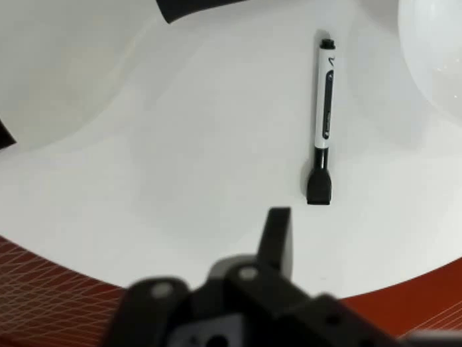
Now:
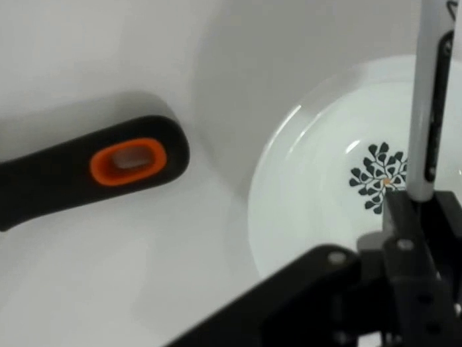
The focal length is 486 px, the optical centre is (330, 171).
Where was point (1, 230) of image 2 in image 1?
[167, 21]
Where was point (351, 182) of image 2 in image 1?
out of view
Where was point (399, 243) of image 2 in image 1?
on the gripper
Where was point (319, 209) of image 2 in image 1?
[436, 20]
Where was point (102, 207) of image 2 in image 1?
[242, 14]
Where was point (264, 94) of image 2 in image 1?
out of view
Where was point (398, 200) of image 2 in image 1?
on the gripper
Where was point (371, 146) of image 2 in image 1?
out of view
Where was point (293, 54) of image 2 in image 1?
out of view
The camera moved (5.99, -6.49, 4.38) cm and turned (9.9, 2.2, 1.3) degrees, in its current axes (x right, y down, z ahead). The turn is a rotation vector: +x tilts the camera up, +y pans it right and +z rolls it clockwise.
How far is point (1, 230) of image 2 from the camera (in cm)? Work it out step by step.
Same point in image 1: (167, 21)
Lens distortion: small
Corrected for the turn = (167, 21) rotated by (-9.9, -2.2, -1.3) degrees = (150, 112)
Disparity in x = 150 − 1 = 149 px
Pixels from centre = 150 − 330 = -180 px
Depth = (focal length × move right − pixels from centre × move ahead) / disparity = (486 × 5.99 − (-180) × 4.38) / 149 = (2911.14 − (-788.4)) / 149 = 3699.54 / 149 = 24.8 cm
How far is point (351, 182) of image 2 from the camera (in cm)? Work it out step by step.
Same point in image 1: out of view, so can't triangulate
Estimated depth ≈ 27.8 cm
